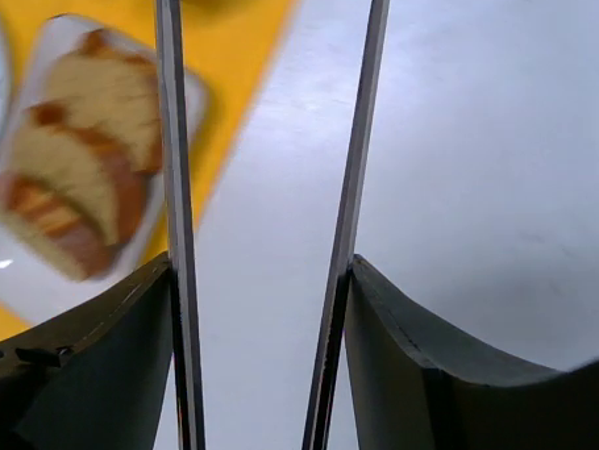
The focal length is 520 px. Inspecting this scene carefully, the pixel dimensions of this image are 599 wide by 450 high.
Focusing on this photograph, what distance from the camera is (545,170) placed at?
34.6 cm

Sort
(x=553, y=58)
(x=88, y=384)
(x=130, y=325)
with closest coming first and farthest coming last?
1. (x=88, y=384)
2. (x=130, y=325)
3. (x=553, y=58)

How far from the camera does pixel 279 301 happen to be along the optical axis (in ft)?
1.333

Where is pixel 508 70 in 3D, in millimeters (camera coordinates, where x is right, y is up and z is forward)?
(140, 104, 344)

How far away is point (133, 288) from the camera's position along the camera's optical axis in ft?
0.374

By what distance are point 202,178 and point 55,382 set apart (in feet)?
1.139

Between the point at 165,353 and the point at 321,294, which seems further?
the point at 321,294

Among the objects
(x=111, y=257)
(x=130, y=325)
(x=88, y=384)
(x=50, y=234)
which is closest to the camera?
(x=88, y=384)

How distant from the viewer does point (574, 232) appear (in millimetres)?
346

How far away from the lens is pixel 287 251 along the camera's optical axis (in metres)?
0.400

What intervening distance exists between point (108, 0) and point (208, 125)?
134 mm

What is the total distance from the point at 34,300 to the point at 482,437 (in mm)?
465

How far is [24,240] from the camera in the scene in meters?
0.405

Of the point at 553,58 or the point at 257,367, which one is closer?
the point at 553,58

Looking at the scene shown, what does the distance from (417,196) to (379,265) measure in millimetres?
57

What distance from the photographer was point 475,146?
35.5 centimetres

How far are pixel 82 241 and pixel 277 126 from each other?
169mm

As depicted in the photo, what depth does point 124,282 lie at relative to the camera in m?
0.119

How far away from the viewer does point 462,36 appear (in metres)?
0.349

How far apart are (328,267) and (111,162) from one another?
17.7 centimetres

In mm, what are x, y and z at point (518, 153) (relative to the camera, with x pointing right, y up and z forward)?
(147, 48, 349)

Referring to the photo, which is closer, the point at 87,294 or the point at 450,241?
the point at 450,241

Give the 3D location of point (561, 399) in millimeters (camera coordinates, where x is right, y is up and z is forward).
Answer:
(21, -14, 42)
